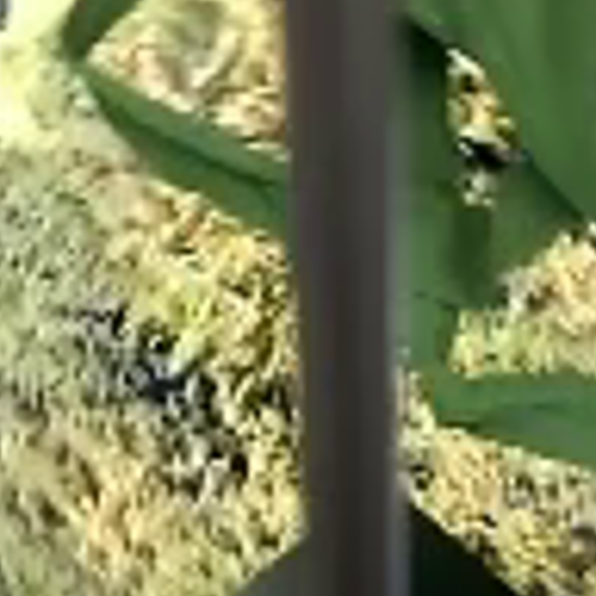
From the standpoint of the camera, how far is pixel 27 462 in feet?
1.441

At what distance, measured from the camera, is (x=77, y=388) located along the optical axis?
0.438 meters

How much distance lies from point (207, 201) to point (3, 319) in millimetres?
69

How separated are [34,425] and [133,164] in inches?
3.22

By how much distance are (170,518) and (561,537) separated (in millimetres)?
117

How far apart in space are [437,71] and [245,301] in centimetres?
8.7

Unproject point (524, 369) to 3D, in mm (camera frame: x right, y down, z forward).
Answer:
(67, 21, 440)

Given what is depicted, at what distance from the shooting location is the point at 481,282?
1.439 feet

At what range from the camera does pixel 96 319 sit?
1.434 ft

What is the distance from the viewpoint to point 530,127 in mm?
410

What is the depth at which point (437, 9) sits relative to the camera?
408 millimetres

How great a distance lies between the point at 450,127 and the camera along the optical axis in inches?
17.16

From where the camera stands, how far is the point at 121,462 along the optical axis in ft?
1.452

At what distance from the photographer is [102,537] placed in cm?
44.3

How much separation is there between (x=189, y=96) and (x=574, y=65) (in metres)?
0.115

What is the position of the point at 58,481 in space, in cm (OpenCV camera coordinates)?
(-7.1, 5.4, 44.2)

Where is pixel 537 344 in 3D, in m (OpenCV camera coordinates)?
(0.071, 0.014, 0.440)
